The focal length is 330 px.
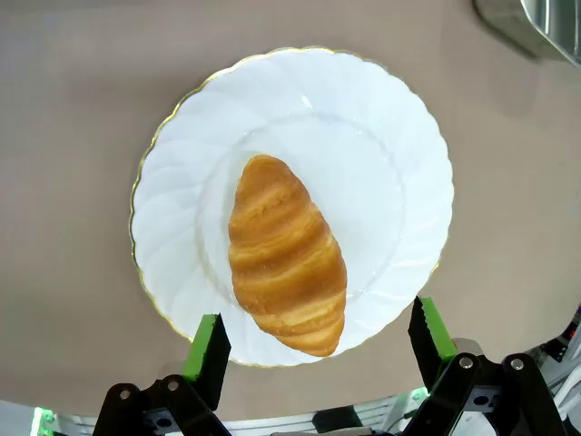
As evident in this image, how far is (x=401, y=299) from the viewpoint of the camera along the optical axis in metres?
0.26

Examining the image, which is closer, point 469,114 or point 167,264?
point 167,264

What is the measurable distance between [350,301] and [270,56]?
0.594 ft

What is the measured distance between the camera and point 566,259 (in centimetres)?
36.1

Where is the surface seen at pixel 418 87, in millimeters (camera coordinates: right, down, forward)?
(89, -95, 206)

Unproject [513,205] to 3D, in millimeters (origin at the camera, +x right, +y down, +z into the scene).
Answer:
(224, -17, 278)

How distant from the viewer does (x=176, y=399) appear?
0.273 feet

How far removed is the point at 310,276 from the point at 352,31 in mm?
152

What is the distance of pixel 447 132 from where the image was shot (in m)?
0.23

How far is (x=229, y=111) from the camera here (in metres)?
0.17

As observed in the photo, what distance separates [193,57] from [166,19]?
2.9 centimetres

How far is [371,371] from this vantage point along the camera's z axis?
0.999ft

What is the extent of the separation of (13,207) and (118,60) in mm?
117

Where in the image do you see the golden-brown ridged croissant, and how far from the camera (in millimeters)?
[286, 255], 178 millimeters

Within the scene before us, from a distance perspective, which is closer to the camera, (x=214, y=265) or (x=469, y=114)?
(x=214, y=265)

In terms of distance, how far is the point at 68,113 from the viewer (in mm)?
153

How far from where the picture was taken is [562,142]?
27.4cm

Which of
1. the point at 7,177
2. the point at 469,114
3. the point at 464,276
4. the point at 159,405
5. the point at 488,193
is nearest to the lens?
the point at 159,405
